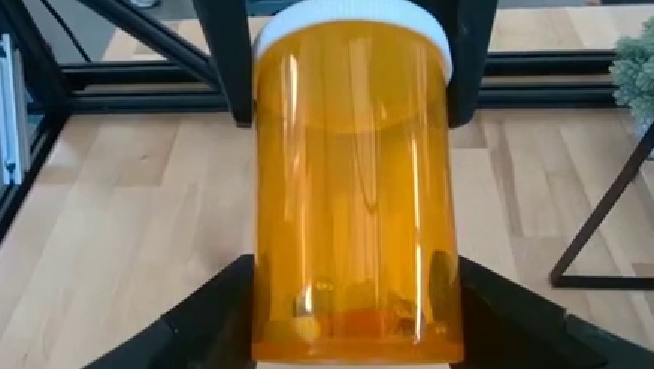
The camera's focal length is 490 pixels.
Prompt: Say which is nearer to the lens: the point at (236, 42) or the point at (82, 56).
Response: the point at (236, 42)

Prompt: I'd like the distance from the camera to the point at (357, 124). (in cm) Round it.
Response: 9 centimeters

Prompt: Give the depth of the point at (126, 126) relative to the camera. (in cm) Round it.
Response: 54 centimeters

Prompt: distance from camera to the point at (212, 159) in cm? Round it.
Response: 50 centimeters

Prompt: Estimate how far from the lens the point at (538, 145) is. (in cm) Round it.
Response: 49 centimeters

